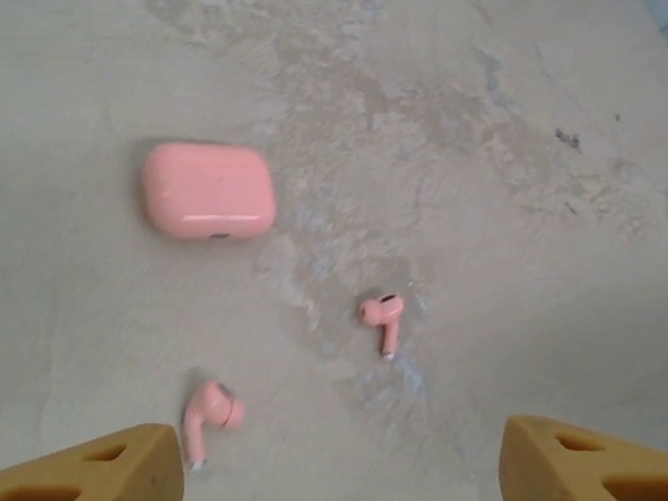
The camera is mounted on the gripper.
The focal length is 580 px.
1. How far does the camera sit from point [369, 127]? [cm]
35 centimeters
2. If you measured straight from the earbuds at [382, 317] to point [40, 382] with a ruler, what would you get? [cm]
15 centimeters
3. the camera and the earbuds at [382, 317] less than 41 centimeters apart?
yes
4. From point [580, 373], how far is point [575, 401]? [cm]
2 centimeters
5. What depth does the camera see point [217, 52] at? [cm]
31 centimeters
